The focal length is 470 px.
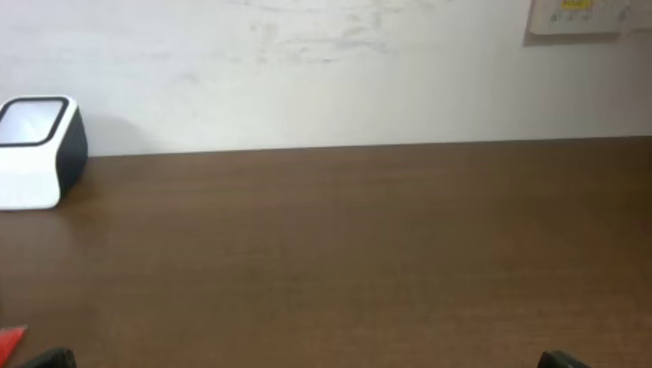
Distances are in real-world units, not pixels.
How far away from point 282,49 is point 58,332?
0.400m

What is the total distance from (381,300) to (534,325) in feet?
0.370

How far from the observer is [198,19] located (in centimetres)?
55.3

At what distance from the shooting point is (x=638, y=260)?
426mm

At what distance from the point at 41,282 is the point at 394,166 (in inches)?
15.79

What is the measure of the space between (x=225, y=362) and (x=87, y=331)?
111mm

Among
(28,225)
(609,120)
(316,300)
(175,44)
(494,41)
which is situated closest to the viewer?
(316,300)

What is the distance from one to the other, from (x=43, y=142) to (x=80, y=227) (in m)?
0.103

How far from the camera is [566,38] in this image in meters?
0.622

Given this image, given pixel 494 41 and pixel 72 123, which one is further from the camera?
pixel 494 41

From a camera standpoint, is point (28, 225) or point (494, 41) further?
point (494, 41)

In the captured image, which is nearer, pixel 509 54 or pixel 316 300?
pixel 316 300

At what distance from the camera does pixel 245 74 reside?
23.21 inches

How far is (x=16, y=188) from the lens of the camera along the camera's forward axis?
469 mm

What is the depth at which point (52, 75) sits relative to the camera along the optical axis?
56.1 centimetres

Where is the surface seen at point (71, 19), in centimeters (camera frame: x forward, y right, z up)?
(53.6, -29.7, 19.2)

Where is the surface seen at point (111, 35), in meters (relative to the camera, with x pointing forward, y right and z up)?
(0.550, -0.255, 0.177)

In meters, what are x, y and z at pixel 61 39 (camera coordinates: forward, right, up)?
(0.544, -0.315, 0.171)

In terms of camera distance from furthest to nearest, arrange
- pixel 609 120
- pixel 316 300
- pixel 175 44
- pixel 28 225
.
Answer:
pixel 609 120
pixel 175 44
pixel 28 225
pixel 316 300

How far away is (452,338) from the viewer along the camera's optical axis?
335 millimetres

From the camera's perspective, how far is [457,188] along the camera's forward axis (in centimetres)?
54.1

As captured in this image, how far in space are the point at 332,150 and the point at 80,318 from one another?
37.9cm

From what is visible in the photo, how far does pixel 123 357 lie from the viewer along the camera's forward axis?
1.015 feet
